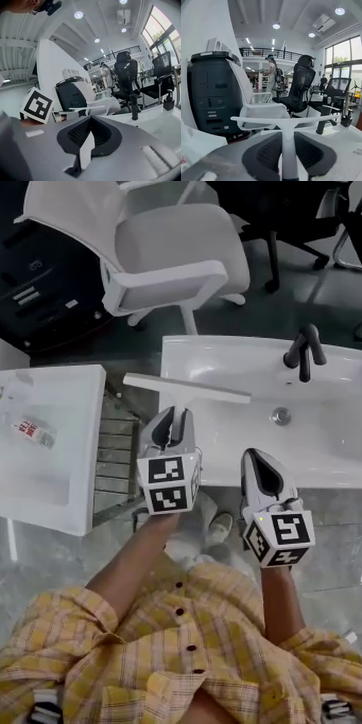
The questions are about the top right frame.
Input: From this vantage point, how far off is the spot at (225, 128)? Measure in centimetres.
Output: 64.8
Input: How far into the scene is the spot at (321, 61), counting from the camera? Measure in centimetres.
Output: 414.7
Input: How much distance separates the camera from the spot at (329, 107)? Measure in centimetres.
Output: 26.1
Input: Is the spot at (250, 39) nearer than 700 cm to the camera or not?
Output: yes
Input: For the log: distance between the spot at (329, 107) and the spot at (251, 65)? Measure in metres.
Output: 5.949
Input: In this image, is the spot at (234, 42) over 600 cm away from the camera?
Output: no
